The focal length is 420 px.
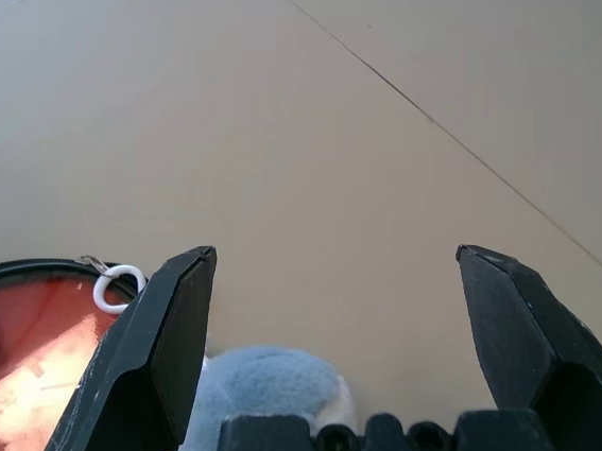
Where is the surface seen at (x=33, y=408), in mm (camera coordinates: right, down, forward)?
(-129, 88, 199)

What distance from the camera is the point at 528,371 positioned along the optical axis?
0.277ft

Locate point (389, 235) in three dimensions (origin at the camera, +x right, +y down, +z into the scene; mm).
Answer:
(67, 7, 316)

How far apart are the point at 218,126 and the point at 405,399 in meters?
0.243

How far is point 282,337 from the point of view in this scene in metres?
0.256

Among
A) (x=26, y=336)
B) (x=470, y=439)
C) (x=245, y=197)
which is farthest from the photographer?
(x=245, y=197)

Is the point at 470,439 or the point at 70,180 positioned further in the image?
the point at 70,180

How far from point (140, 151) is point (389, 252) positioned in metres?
0.199

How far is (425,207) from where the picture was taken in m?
0.334

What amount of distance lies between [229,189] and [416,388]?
7.35 inches

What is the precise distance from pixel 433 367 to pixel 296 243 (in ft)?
0.403

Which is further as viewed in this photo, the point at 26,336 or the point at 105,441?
the point at 26,336

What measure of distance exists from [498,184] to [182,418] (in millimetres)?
342

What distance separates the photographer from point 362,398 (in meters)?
0.247

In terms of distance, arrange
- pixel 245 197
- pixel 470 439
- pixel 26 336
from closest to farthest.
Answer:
pixel 470 439
pixel 26 336
pixel 245 197

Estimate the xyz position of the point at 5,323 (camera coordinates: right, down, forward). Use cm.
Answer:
(-15.5, 5.1, 21.7)

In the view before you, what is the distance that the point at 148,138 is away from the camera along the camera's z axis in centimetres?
32.1

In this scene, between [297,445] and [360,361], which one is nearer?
[297,445]

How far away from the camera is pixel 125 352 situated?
0.243ft

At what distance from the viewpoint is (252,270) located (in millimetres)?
278

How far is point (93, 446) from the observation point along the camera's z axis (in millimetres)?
61

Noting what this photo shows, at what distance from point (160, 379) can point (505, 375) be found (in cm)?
7.5

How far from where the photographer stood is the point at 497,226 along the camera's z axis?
1.094 feet
